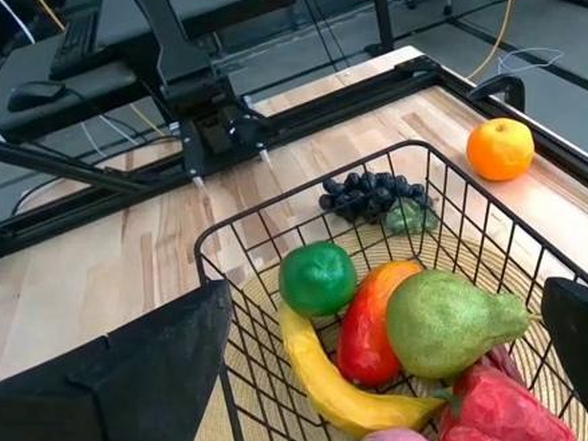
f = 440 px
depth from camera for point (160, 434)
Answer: The camera is separated from point (160, 434) by 7.8 cm.
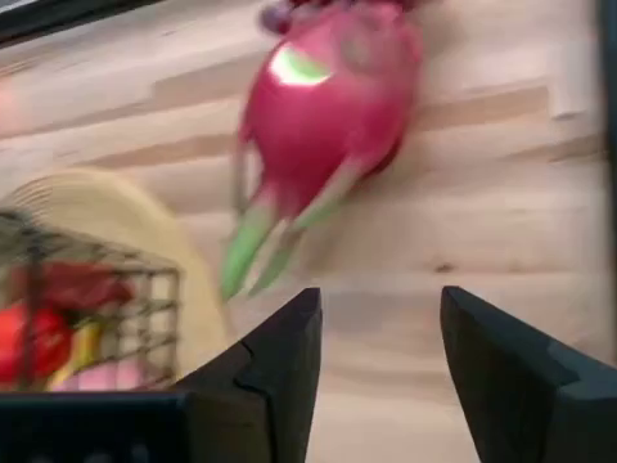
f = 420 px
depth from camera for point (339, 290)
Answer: The camera is separated from point (339, 290) by 28.4 cm.
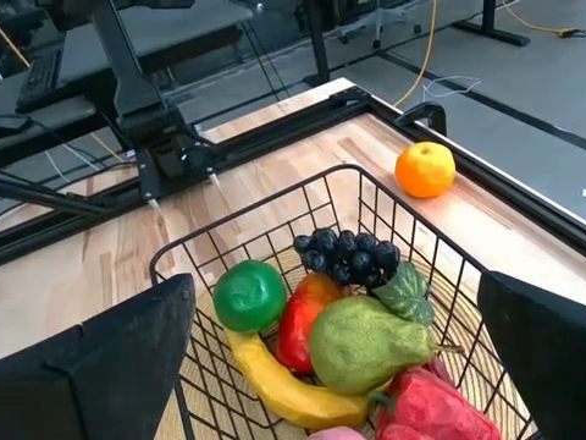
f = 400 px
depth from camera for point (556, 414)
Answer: The camera is separated from point (556, 414) by 7.7 cm.
